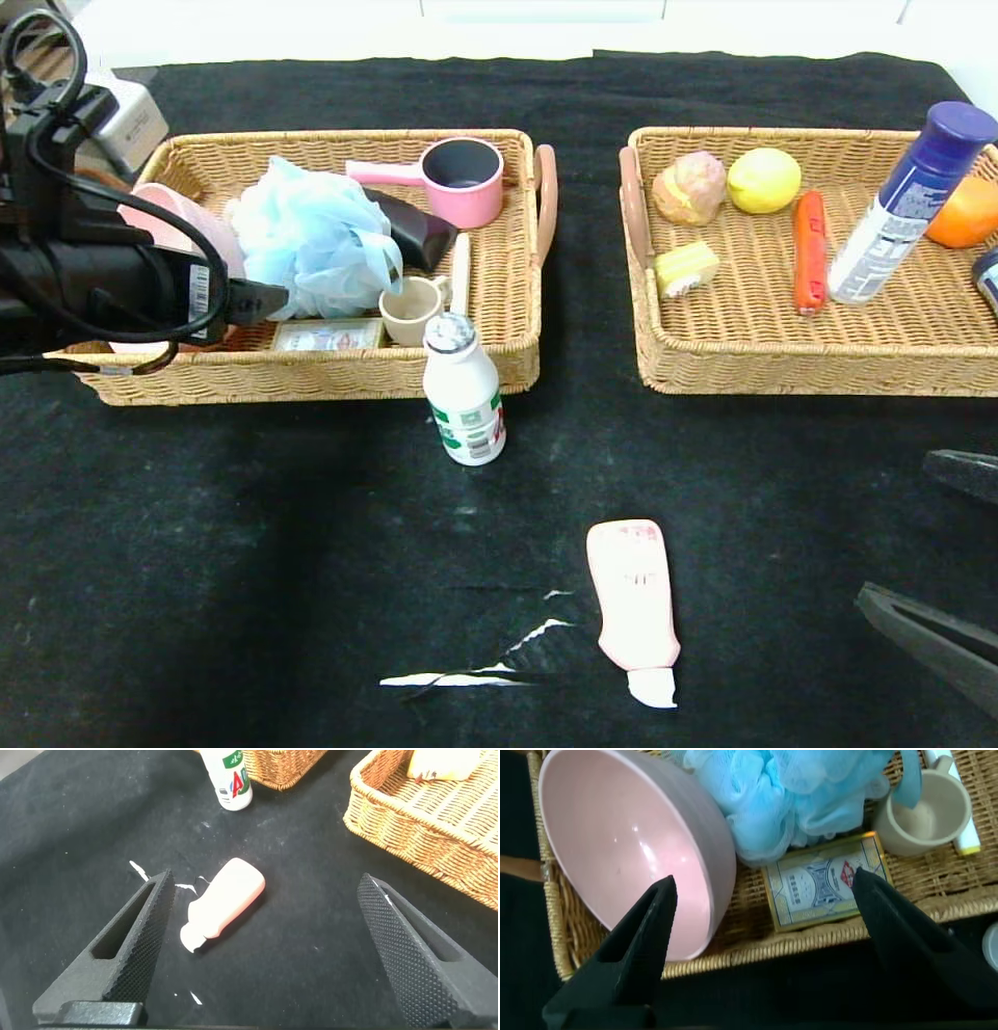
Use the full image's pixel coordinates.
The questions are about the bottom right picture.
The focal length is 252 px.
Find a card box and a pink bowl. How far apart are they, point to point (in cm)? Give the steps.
Card box: at (823, 881), depth ≈ 19.9 cm
Pink bowl: at (632, 843), depth ≈ 20.2 cm
Difference across the image ≈ 15.6 cm
Depth difference = 20.2 − 19.9 = 0.3 cm
Distance = √(difference across the image² + depth difference²) = √(15.6² + 0.3²) = 15.6 cm
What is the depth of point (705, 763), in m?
0.170
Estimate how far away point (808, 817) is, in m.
0.162
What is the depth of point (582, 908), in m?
0.209
